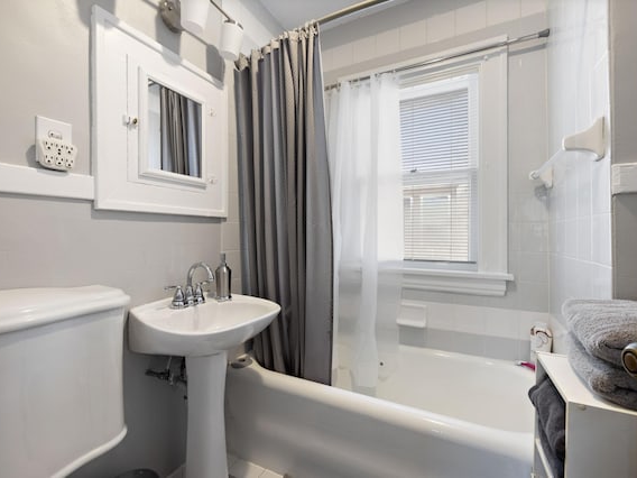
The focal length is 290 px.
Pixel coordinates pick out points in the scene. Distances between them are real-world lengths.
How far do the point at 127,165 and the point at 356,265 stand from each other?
116 cm

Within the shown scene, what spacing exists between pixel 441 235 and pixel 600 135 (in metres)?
0.96

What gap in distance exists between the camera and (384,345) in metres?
1.57

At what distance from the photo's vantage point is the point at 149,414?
114cm

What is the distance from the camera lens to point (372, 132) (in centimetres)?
161

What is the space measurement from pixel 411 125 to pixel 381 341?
4.30 feet

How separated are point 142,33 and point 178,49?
173mm

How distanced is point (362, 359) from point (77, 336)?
4.02ft

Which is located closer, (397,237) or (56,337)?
(56,337)

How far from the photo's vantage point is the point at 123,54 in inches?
40.3

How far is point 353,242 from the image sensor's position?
165 cm

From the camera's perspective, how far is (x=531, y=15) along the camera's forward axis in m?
1.52

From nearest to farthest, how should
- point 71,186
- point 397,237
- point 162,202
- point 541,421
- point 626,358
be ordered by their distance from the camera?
point 626,358, point 541,421, point 71,186, point 162,202, point 397,237

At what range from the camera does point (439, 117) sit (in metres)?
1.79

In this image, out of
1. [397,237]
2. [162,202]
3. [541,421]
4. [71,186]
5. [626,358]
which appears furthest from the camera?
[397,237]

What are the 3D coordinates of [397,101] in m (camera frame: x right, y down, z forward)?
(0.43, -0.75, 1.61)

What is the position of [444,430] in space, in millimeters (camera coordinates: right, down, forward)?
(401, 611, 957)

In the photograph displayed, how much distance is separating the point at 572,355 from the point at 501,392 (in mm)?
1072

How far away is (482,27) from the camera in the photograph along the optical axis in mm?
1612

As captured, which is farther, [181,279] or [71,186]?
[181,279]

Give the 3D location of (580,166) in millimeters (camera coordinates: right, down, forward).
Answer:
(917, -254, 1073)

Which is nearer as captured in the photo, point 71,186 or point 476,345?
point 71,186

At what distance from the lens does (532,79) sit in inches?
60.7
